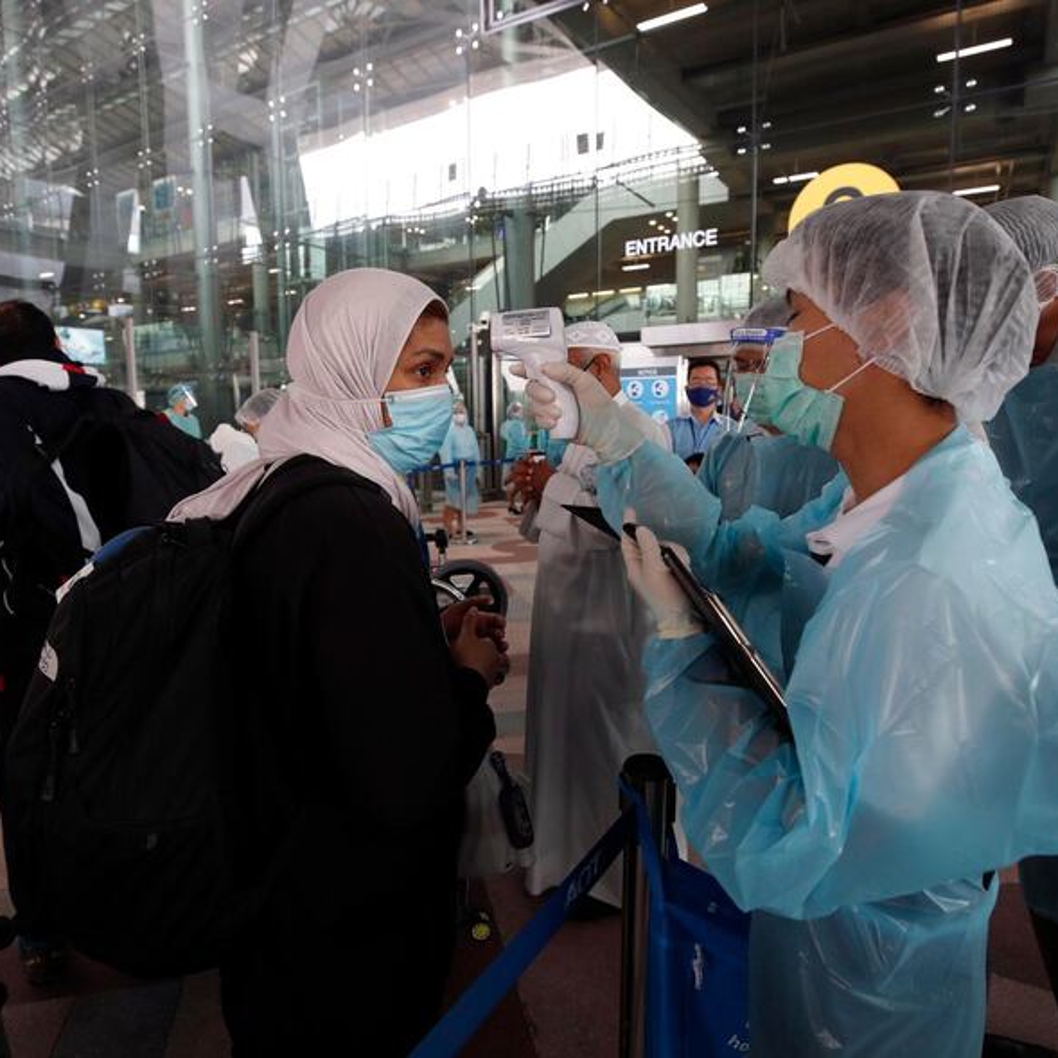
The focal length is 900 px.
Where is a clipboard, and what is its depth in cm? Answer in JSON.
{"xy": [710, 618], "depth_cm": 81.9}
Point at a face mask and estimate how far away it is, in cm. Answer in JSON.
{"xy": [800, 396], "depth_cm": 94.9}
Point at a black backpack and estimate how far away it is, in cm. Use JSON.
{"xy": [139, 751], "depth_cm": 85.1}
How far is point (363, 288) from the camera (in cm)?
107.2
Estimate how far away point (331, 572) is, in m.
0.86
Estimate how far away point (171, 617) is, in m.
0.85
